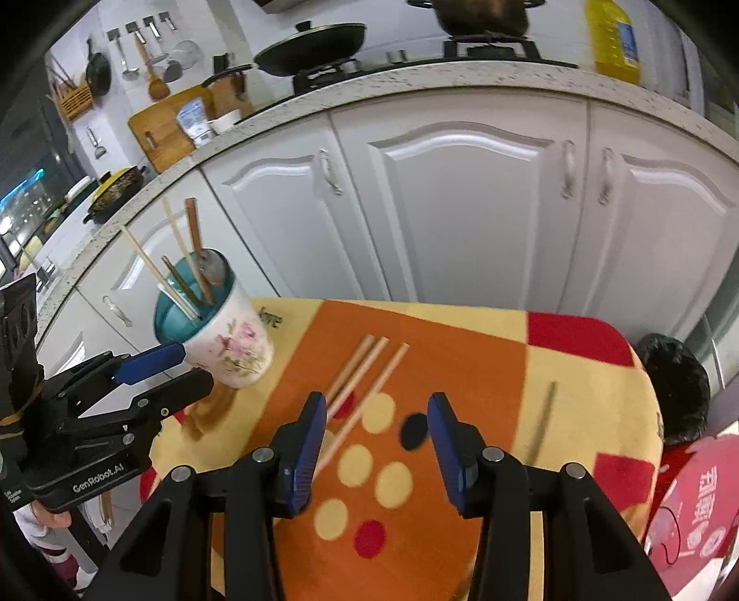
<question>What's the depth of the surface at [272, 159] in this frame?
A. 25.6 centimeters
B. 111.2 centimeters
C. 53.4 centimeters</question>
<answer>C</answer>
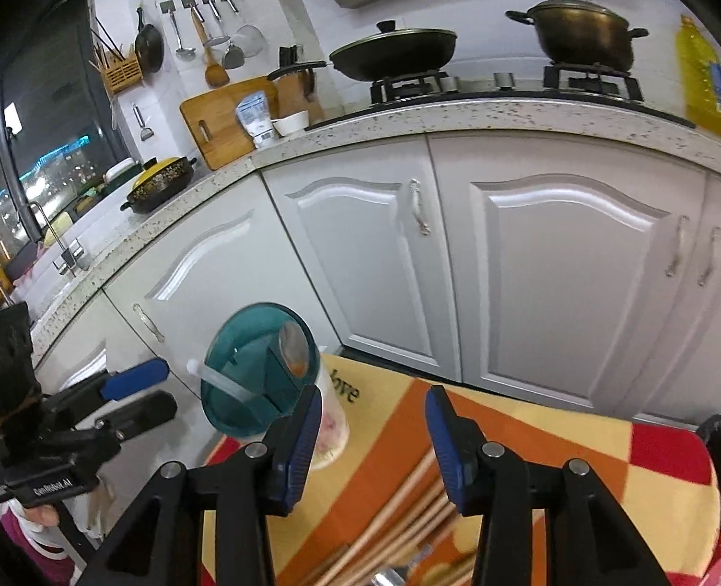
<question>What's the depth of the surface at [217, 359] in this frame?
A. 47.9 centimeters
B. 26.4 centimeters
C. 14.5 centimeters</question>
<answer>B</answer>
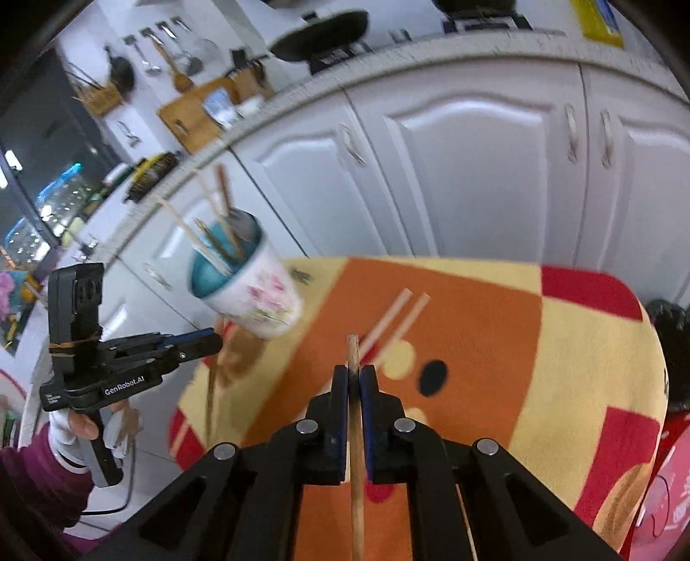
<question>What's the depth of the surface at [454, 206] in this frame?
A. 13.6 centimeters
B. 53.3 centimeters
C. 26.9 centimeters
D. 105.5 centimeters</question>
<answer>B</answer>
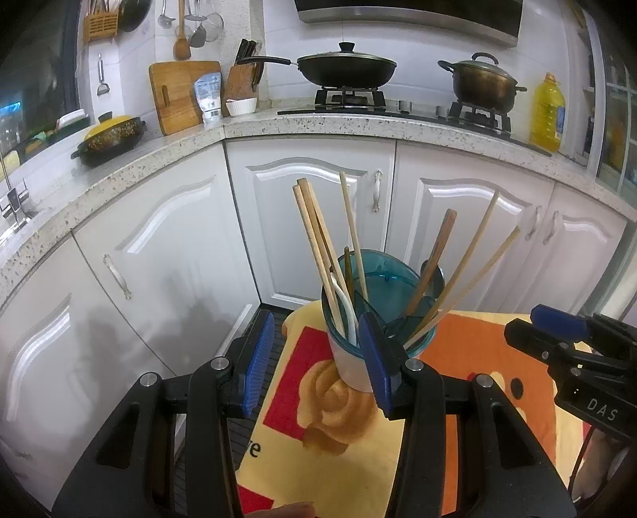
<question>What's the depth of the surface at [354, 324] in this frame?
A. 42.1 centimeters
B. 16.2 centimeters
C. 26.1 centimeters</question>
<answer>C</answer>
